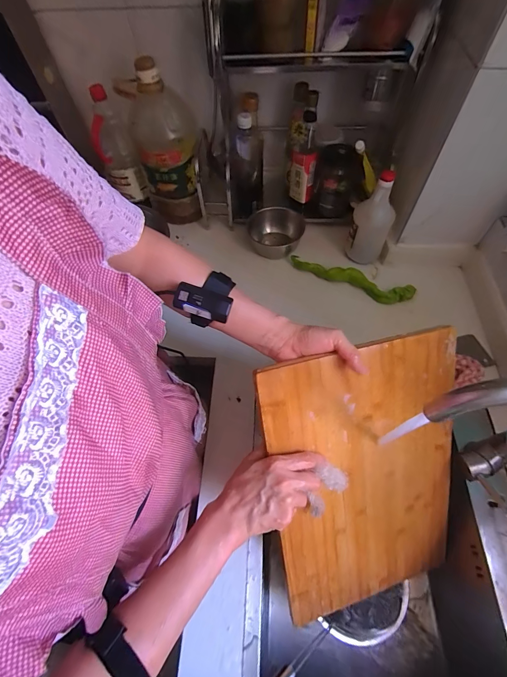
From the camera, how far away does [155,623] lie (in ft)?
0.966

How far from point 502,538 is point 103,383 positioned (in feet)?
2.096

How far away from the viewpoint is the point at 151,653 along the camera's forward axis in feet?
0.934

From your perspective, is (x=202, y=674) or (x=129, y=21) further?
(x=129, y=21)

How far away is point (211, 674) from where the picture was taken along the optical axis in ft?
1.440

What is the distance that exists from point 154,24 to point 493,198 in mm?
798

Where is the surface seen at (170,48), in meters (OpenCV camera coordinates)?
(-0.181, -0.636, 0.695)

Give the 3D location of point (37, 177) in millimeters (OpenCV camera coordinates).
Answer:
(-119, -89, 175)

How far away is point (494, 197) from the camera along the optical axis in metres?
0.643

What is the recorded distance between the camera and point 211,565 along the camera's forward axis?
344mm

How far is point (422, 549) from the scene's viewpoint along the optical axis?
0.568 metres

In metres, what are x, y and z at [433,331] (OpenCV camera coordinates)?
(0.257, -0.010, 0.451)

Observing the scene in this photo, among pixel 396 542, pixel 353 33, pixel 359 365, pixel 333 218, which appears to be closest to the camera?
pixel 359 365

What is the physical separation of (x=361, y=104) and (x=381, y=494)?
0.782 meters

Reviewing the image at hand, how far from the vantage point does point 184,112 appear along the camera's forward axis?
2.226 ft

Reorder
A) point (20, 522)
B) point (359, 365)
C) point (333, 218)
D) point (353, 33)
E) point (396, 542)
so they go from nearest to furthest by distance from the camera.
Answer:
point (20, 522) < point (359, 365) < point (396, 542) < point (353, 33) < point (333, 218)

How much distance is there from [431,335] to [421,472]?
23.5 centimetres

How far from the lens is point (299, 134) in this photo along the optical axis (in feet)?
2.498

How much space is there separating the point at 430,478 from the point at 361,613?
27.8 cm

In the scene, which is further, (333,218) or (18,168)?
(333,218)

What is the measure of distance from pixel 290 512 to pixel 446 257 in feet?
2.317

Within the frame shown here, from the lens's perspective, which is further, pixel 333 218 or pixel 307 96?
pixel 333 218

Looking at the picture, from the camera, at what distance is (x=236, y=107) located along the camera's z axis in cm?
73.9
